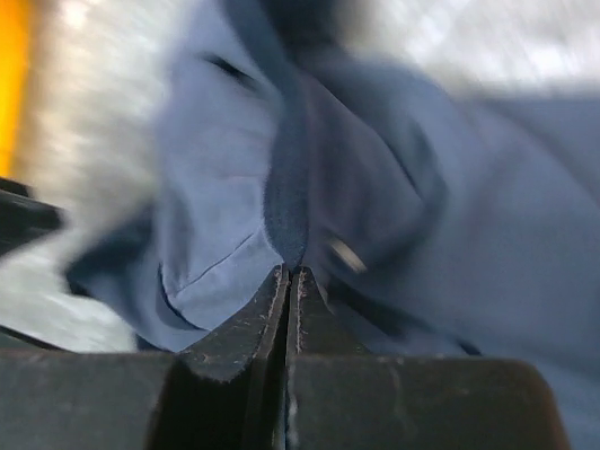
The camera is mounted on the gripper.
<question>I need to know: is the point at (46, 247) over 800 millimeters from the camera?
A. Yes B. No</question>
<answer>B. No</answer>
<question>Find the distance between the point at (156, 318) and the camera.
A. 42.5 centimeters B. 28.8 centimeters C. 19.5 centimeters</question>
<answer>B. 28.8 centimeters</answer>
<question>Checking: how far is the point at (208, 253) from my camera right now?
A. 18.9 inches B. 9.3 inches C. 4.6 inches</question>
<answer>B. 9.3 inches</answer>
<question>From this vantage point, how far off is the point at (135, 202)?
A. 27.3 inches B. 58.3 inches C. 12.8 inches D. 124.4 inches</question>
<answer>C. 12.8 inches</answer>
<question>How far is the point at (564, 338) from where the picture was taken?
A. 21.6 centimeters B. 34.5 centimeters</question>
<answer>A. 21.6 centimeters</answer>
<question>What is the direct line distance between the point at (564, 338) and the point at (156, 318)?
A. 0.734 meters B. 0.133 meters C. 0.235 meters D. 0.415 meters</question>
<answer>C. 0.235 meters</answer>
